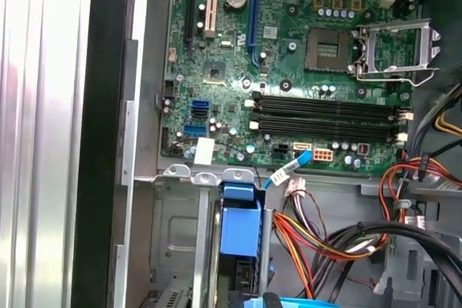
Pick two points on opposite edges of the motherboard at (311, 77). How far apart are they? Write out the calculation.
True size ≈ 24.1 cm
Edge pixels: (166, 67), (409, 84)
Size in pixels = √((409 − 166)² + (84 − 67)²) = 244 px
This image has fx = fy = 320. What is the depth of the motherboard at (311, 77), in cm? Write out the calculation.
Depth = focal length × true size ÷ size in pixels = 320 × 24.1 ÷ 244 = 31.6 cm
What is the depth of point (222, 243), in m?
0.18
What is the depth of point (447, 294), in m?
0.29
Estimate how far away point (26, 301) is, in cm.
34.3
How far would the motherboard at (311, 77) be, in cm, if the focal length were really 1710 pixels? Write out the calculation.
Depth = focal length × true size ÷ size in pixels = 1710 × 24.1 ÷ 244 = 168.9 cm
